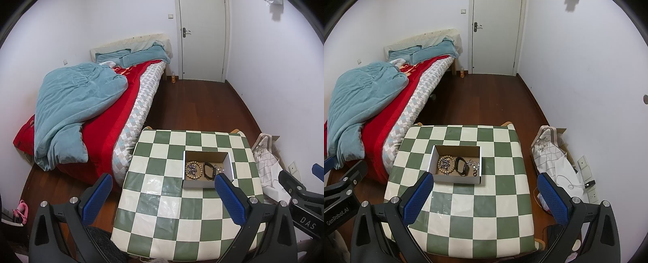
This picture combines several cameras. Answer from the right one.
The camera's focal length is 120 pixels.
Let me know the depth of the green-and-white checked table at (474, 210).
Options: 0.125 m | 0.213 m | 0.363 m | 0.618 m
0.363 m
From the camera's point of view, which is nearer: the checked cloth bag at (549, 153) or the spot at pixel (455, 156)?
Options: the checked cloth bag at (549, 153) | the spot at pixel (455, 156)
the spot at pixel (455, 156)
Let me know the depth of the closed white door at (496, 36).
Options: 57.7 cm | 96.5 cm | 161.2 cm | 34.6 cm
161.2 cm
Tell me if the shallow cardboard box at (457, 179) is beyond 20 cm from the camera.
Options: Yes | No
Yes
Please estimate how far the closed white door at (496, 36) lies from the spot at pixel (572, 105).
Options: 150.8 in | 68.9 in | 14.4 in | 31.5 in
68.9 in
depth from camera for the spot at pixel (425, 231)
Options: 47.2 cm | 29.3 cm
29.3 cm
